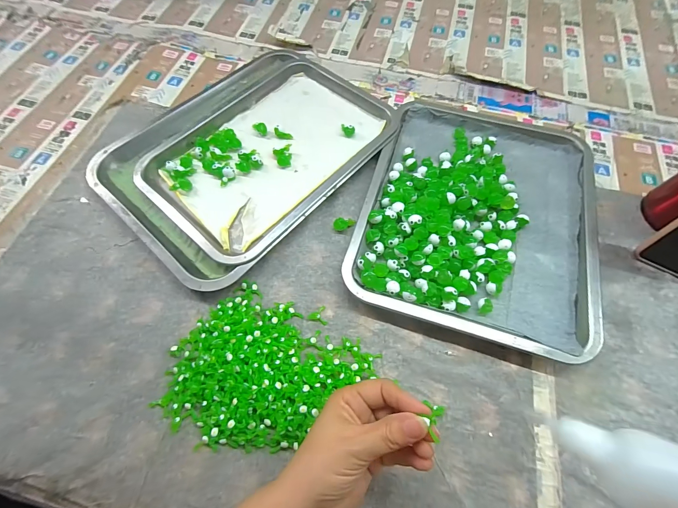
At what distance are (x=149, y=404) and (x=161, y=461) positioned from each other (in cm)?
5.0

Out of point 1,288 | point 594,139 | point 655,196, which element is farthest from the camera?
point 594,139

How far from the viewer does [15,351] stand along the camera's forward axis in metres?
0.303

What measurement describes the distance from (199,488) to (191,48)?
0.610m

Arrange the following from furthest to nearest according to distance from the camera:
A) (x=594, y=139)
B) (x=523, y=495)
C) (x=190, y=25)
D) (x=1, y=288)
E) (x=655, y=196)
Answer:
(x=190, y=25)
(x=594, y=139)
(x=655, y=196)
(x=1, y=288)
(x=523, y=495)

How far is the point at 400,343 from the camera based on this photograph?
0.311 m

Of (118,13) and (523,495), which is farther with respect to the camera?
(118,13)

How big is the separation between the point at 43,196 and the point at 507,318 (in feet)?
1.875

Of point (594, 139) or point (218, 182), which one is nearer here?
point (218, 182)

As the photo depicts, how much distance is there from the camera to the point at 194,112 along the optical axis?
0.430 m

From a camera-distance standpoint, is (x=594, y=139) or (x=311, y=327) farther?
(x=594, y=139)

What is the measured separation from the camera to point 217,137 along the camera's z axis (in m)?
0.410

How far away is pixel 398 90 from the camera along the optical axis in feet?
1.550

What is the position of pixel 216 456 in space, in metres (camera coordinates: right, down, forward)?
(-0.109, 0.180, 0.269)

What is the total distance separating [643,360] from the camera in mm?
305

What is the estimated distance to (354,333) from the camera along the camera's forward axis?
0.316 m

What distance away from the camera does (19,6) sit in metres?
0.539

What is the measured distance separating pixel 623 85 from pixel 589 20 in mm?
168

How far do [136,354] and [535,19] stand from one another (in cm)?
80.3

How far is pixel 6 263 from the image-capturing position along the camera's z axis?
0.343m

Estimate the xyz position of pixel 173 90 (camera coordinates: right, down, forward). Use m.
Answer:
(-0.257, -0.254, 0.467)

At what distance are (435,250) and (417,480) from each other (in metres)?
0.216

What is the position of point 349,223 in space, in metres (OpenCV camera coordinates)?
(0.013, -0.037, 0.362)
